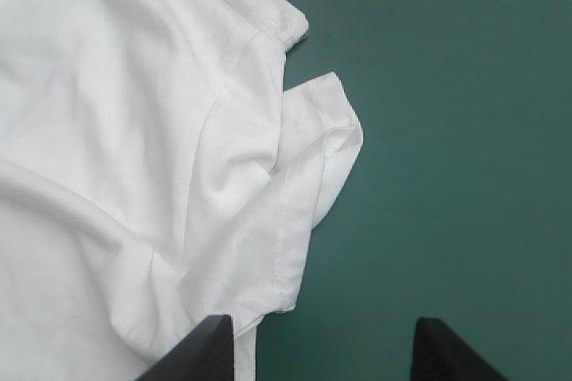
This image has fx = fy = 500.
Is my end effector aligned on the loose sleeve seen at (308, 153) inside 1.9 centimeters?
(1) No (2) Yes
(2)
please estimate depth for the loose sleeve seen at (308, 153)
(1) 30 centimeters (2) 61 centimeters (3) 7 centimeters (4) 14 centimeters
(1)
